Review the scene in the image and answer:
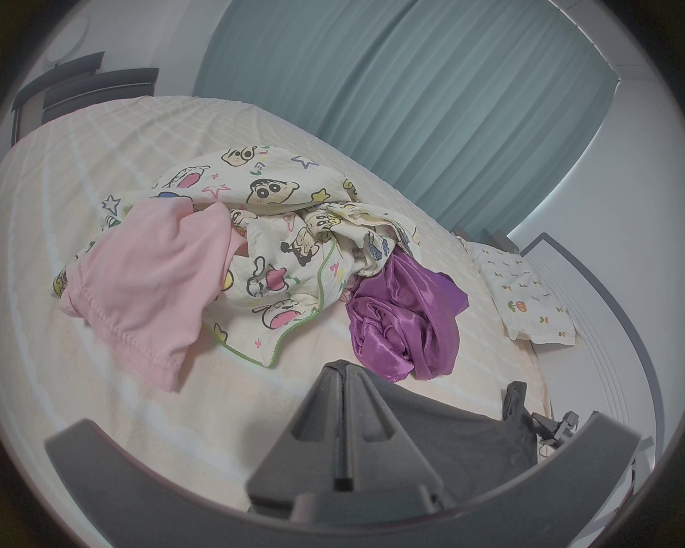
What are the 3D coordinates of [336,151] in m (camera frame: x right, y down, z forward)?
(-0.029, -0.663, 0.890)

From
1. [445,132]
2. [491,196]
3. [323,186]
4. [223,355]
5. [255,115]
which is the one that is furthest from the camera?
[491,196]

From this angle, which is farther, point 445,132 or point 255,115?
point 445,132

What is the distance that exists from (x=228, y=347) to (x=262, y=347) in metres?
0.029

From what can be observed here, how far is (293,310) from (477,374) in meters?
0.352

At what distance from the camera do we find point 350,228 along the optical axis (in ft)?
0.529

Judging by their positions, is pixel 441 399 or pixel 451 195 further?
pixel 451 195

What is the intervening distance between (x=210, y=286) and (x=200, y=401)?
83 millimetres

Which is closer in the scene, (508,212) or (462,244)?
(462,244)

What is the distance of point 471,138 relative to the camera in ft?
2.913

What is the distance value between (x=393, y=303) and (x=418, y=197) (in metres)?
1.289

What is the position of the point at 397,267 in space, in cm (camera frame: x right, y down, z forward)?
(6.0, -0.7, 19.6)

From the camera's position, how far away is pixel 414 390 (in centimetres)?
18.9

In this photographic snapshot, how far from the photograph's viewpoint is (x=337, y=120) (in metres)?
1.045

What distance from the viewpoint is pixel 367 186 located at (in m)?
0.659

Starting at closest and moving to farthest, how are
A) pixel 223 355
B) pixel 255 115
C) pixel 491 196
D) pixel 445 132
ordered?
pixel 223 355 → pixel 255 115 → pixel 445 132 → pixel 491 196

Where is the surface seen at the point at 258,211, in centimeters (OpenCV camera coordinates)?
(-8.2, -6.1, 16.6)

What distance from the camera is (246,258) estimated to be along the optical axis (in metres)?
0.122

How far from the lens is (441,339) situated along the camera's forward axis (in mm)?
175

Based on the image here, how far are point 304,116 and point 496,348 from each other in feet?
5.226

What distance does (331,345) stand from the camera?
0.179 metres

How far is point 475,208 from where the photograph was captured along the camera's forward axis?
115.9 centimetres

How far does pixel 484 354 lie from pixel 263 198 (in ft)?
1.612
